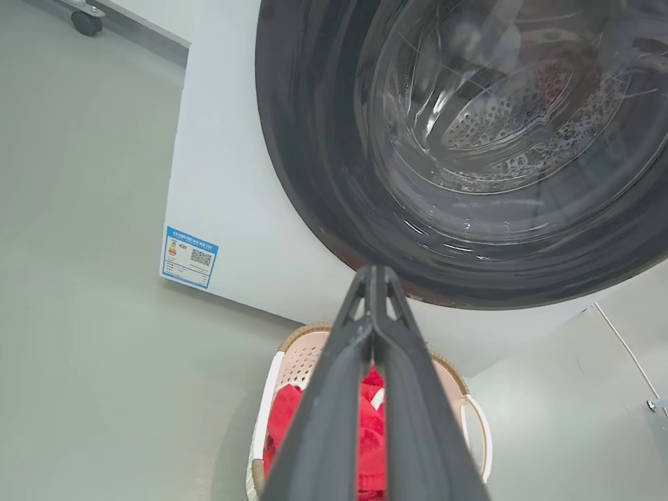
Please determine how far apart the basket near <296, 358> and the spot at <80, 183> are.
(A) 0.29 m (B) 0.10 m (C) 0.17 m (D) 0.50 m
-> D
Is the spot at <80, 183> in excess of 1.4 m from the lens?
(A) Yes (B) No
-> B
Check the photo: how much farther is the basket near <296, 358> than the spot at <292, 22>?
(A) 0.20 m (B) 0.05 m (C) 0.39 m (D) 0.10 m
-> A
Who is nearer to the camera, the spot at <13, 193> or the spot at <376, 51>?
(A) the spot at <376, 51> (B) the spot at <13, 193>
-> A
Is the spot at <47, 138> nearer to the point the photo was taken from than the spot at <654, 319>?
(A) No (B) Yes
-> B
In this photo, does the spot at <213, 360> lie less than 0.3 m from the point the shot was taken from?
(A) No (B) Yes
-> A
